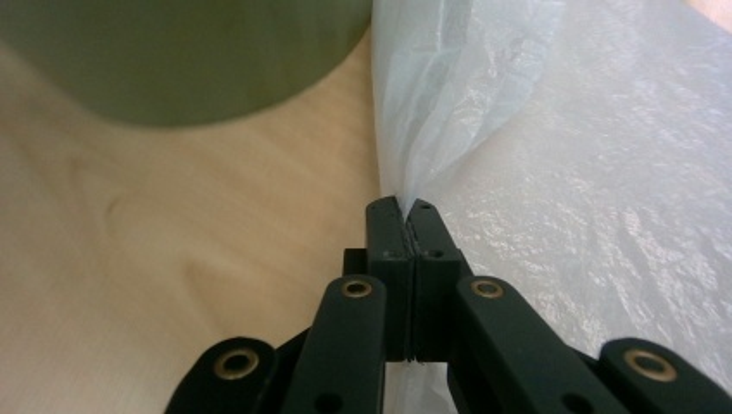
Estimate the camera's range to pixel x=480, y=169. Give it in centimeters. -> About 13.4 cm from the camera.
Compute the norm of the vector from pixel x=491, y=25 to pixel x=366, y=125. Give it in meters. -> 0.076 m or so.
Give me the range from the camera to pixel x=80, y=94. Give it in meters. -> Around 0.145 m.
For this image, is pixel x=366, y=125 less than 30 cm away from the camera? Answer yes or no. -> Yes.
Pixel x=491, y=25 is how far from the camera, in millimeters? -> Pixel x=491, y=25 sits about 167 mm away.
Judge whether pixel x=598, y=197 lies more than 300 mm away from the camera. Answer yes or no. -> No.
